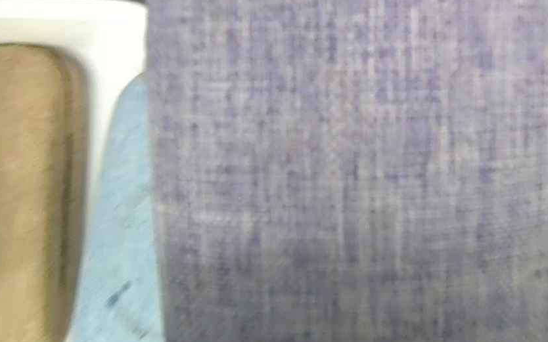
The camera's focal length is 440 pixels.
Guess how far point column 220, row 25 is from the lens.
Approximately 5.7 cm

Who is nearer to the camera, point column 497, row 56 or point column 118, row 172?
Point column 497, row 56

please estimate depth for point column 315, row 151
Approximately 5.7 cm

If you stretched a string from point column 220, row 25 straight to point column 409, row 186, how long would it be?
Approximately 3.1 cm

